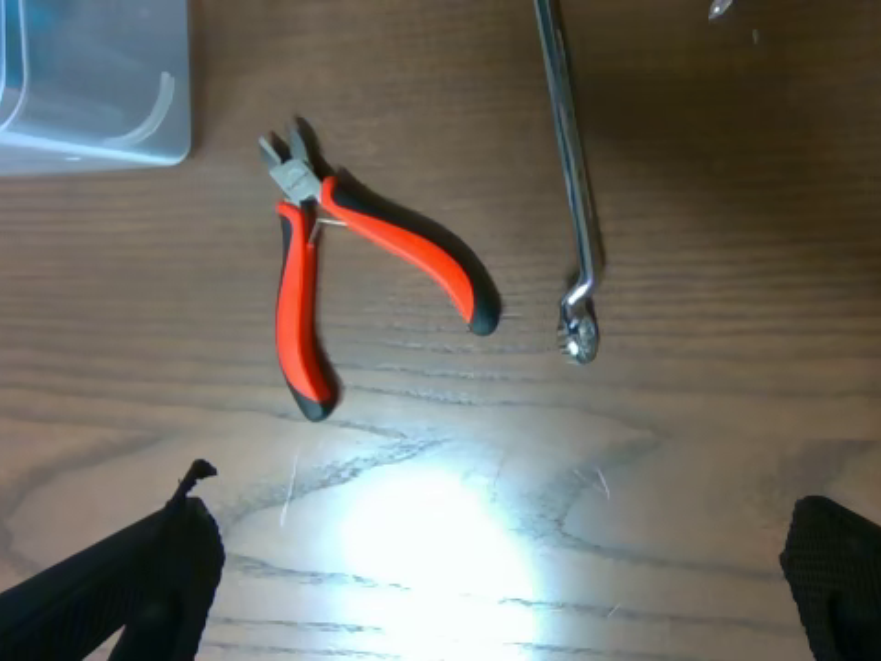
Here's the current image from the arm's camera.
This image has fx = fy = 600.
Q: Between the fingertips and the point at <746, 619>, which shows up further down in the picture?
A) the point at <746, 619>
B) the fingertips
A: A
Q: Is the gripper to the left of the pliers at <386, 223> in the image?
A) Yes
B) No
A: B
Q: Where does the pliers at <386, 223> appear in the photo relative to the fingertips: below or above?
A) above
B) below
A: A
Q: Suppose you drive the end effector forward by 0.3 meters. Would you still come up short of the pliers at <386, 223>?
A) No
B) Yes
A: A
